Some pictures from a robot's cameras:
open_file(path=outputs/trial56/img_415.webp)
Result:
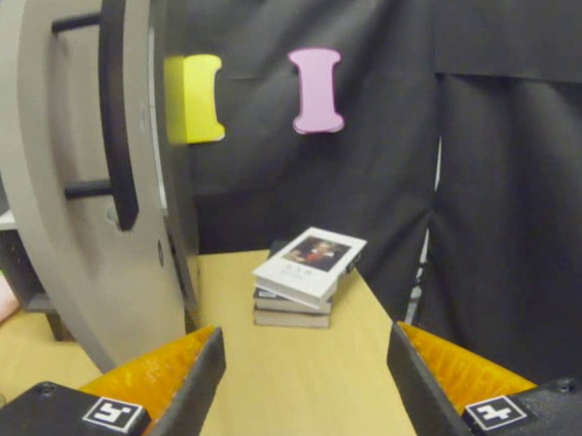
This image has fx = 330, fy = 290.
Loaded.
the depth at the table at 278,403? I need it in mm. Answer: 458 mm, roughly.
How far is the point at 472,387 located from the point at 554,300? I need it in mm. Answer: Around 888 mm.
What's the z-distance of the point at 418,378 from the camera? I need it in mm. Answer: Depth: 100 mm.
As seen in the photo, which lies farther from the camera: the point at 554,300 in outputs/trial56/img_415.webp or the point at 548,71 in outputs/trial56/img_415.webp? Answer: the point at 554,300 in outputs/trial56/img_415.webp
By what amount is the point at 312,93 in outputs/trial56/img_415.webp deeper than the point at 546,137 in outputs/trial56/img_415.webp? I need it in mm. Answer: Something like 281 mm.
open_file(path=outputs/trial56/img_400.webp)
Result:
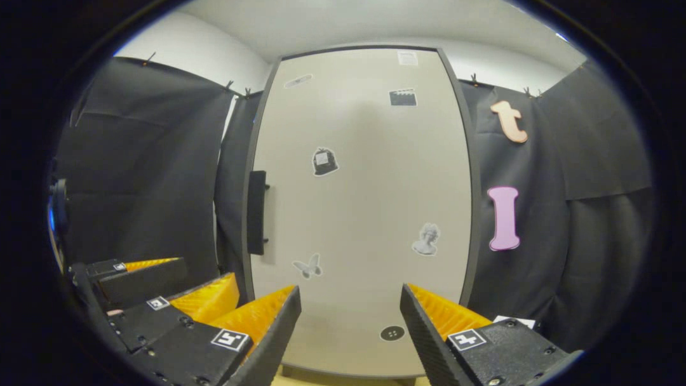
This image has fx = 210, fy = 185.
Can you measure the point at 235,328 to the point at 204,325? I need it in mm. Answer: They're about 18 mm apart.
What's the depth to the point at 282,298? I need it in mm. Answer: Close to 124 mm.
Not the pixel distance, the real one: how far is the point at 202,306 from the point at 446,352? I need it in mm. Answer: roughly 132 mm
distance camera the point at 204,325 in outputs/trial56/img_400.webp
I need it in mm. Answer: 59 mm.
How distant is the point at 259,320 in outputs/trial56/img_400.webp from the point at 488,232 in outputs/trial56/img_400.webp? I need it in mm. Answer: I get 904 mm.
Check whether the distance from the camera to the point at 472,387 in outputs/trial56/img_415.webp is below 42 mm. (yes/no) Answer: no
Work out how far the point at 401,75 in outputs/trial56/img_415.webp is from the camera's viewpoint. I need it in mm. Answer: Approximately 878 mm.
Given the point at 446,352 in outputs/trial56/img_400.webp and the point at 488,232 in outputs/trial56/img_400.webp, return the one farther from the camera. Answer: The point at 488,232 in outputs/trial56/img_400.webp, by depth.
